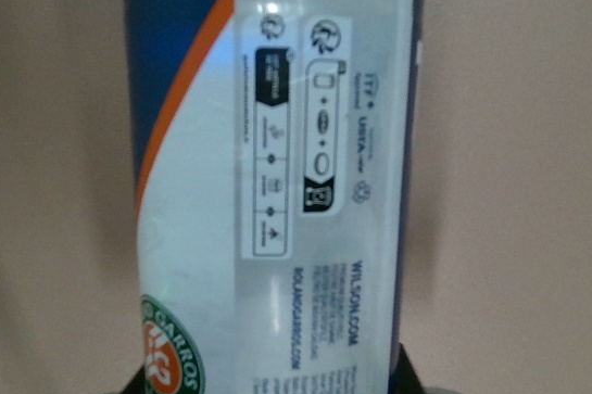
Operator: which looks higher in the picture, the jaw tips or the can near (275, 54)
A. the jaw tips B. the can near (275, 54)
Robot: B
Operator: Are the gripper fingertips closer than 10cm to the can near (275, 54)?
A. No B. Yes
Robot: A
